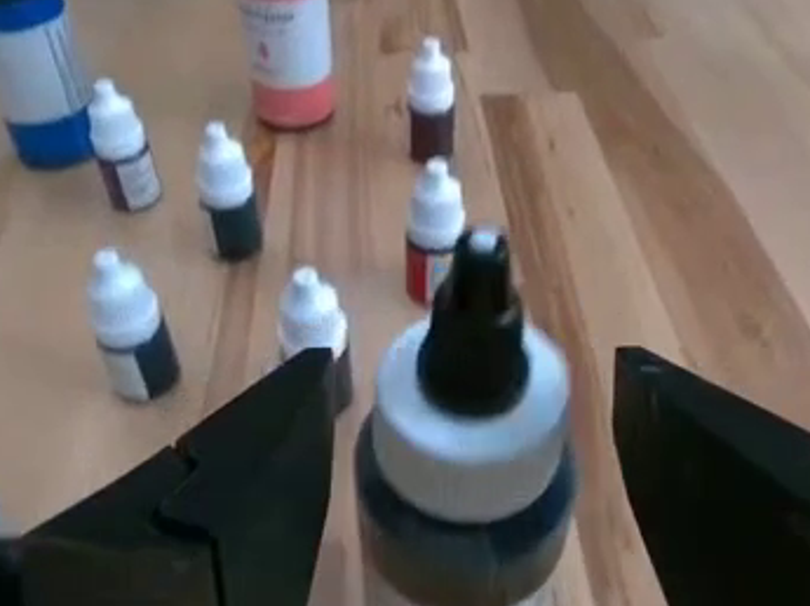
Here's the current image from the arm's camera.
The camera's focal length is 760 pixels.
<question>Identify whether the tiny white-capped food-coloring bottle located at (x=132, y=337) is left or right of the gripper in the image. Format: JSON</question>
<answer>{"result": "left"}</answer>
<question>Say the depth of the tiny white-capped food-coloring bottle located at (x=132, y=337). Give it in mm. Format: JSON</question>
<answer>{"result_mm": 200}</answer>
